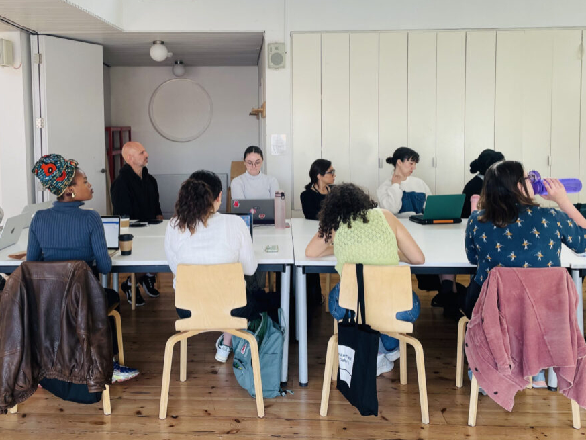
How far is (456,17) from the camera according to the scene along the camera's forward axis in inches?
251

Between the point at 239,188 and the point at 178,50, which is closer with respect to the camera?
the point at 239,188

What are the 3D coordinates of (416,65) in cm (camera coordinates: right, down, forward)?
(129, -162, 647)

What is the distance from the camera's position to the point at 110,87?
29.2 ft

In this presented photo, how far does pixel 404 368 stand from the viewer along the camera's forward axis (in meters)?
3.42

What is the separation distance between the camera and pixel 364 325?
9.40ft

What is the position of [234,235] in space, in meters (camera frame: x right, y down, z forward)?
(-0.30, 0.08, 3.11)

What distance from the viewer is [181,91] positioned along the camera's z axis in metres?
9.04

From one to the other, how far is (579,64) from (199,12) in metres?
3.99

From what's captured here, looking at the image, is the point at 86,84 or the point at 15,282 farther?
the point at 86,84

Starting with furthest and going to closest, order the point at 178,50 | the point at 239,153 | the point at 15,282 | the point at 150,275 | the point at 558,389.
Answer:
the point at 239,153, the point at 178,50, the point at 150,275, the point at 558,389, the point at 15,282

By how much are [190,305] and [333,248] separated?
2.78 feet

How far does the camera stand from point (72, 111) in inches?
253

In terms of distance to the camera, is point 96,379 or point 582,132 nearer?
point 96,379

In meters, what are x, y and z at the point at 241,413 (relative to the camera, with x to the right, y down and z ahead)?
(-0.26, 0.97, 3.05)

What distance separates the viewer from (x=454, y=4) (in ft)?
20.9

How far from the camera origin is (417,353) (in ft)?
9.61

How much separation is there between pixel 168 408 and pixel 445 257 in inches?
65.9

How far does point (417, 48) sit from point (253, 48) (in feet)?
7.07

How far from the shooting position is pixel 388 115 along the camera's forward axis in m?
6.54

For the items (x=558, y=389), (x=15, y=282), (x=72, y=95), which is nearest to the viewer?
(x=15, y=282)

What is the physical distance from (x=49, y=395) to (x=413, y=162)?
11.2 ft

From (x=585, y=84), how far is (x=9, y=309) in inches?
238
